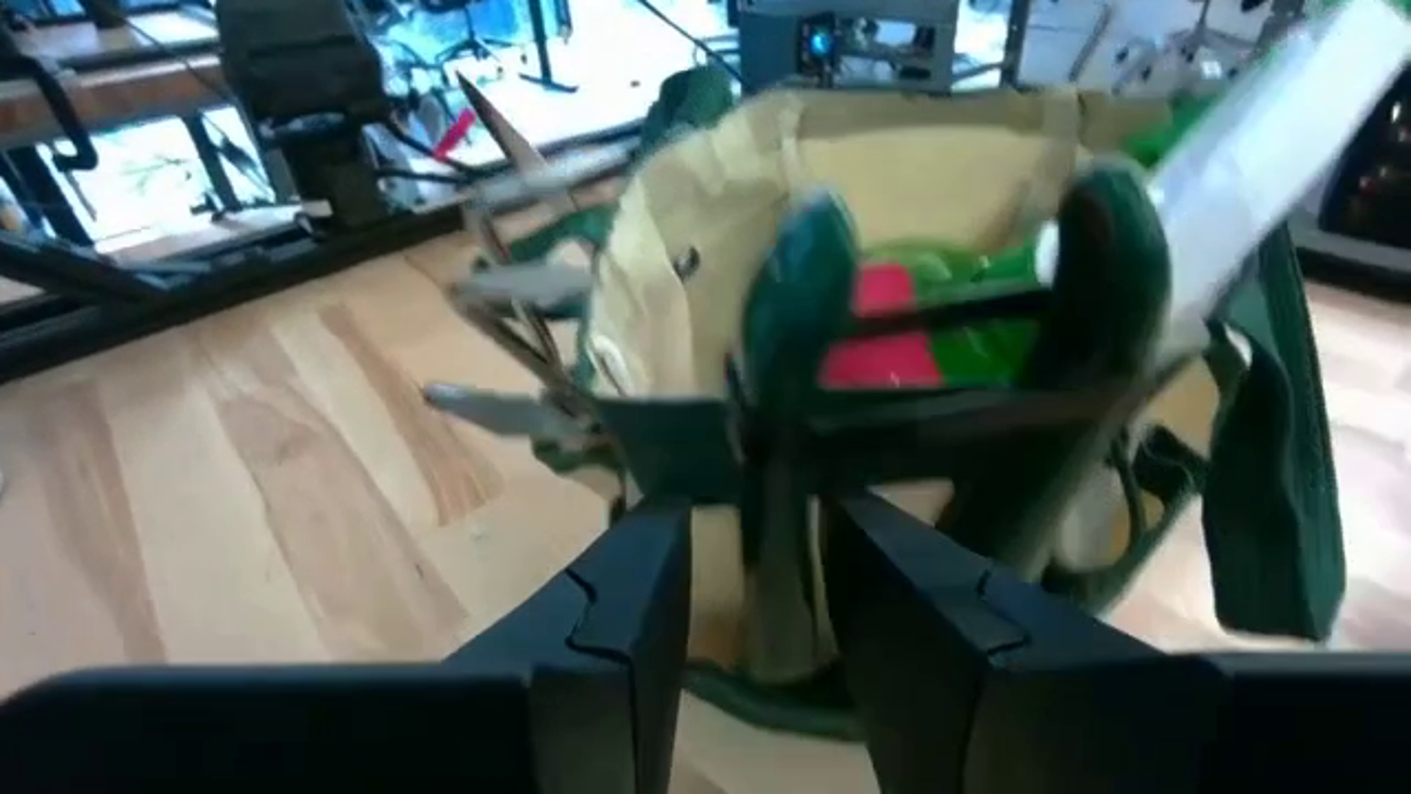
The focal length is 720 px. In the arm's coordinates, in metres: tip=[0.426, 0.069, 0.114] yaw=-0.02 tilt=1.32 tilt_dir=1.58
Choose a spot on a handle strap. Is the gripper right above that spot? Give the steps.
Handle strap: pixel (777, 477)
Where the gripper would land: below the picture
Error right in the picture ≈ 0.001 m
Error up in the picture ≈ -0.016 m (measured parallel to the ground, though from here the point appears above the landing spot)
Picture right, in the arm's axes = (cos(yaw), sin(yaw)) = (cos(-0.02), sin(-0.02)) = (1.000, -0.020)
Picture up, in the arm's axes = (-sin(yaw), cos(yaw)) = (0.020, 1.000)
Move = error right × picture right + error up × picture up = 0.001 × (1.000, -0.020) + (-0.016) × (0.020, 1.000) = (0.001, -0.016) m
Goal = tip + move = (0.426, 0.069) + (0.001, -0.016) = (0.427, 0.053) m
Length of the move = √(0.001² + (-0.016)²) = 0.016 m
Lined up (within 0.02 m)? 0.016 < 0.02, so yes
